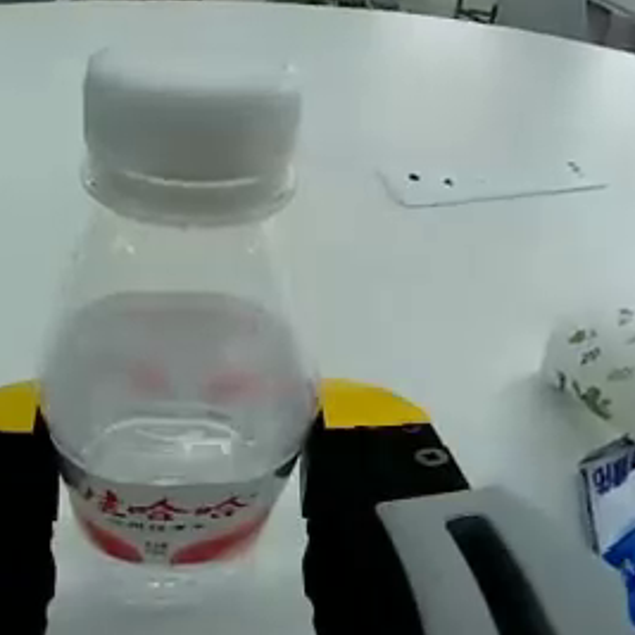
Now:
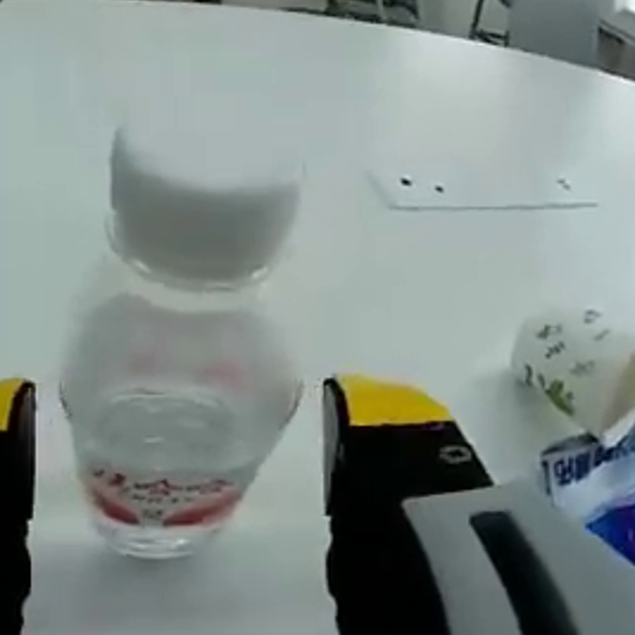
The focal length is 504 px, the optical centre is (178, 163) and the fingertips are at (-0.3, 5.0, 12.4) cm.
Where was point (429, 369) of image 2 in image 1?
[443, 379]
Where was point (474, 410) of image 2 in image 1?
[501, 419]
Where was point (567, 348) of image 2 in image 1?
[602, 353]
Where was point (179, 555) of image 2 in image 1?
[191, 602]
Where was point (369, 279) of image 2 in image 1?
[387, 287]
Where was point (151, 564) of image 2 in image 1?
[160, 613]
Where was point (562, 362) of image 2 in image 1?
[598, 368]
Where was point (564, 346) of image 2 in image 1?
[600, 351]
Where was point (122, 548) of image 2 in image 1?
[123, 593]
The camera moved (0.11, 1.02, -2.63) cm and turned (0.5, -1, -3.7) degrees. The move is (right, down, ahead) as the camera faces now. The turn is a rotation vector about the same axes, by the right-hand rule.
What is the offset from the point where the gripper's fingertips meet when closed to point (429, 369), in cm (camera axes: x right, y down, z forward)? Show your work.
In image 1: (443, 379)
Lens distortion: too large to triangulate
Depth by eye ≈ 24.3 cm
Right of the camera ≈ 14.2 cm
Down from the camera ≈ 11.7 cm
From the fingertips = (right, down, depth) - fingertips = (14.2, 11.7, 24.3) - (-0.3, 5.0, 12.4) = (14.5, 6.7, 11.9) cm
Between the fingers? no
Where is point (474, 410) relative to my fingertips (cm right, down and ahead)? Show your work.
In image 1: (501, 419)
Lens distortion: too large to triangulate
Depth by eye ≈ 21.7 cm
Right of the camera ≈ 16.2 cm
Down from the camera ≈ 13.6 cm
From the fingertips = (right, down, depth) - fingertips = (16.2, 13.6, 21.7) - (-0.3, 5.0, 12.4) = (16.5, 8.6, 9.3) cm
Between the fingers? no
